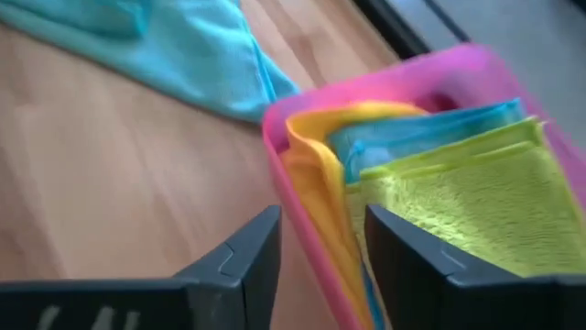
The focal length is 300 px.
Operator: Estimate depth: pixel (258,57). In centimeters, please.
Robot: Somewhere near 25.8 centimeters.
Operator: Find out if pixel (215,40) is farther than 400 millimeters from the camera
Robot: nope
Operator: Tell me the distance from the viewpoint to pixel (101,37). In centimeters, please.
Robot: The camera is 25.3 centimeters from pixel (101,37).
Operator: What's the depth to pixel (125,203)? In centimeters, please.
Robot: Approximately 20.8 centimeters.
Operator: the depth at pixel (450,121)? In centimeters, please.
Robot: It's 19.1 centimeters away.
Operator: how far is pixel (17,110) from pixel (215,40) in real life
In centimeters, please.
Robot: I'd say 16.0 centimeters.
